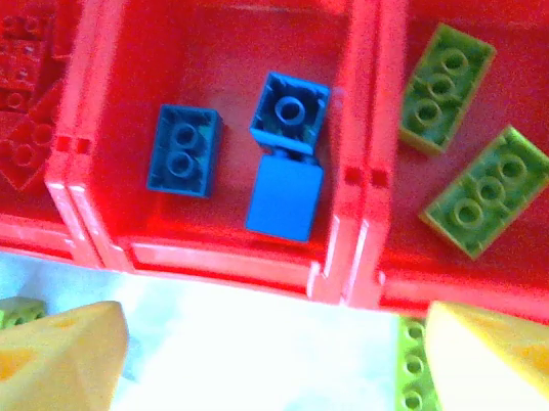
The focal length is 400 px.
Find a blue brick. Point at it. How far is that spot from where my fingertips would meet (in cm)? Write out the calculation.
Where the fingertips would meet: pixel (277, 321), depth ≈ 9.3 cm
Blue brick: pixel (186, 144), depth ≈ 22.7 cm
Forward = object depth − fingertip depth = 22.7 − 9.3 = 13.4 cm
Right of the fingertips ≈ -5.0 cm
Down from the fingertips ≈ -5.0 cm
Straight-line distance = √(forward² + right² + down²) = √(13.4² + (-5.0)² + (-5.0)²) = 15.2 cm
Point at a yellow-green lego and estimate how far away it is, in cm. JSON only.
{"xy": [6, 313], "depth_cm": 21.0}
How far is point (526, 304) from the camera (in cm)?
17.4
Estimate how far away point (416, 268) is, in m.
0.214
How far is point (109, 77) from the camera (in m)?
0.173
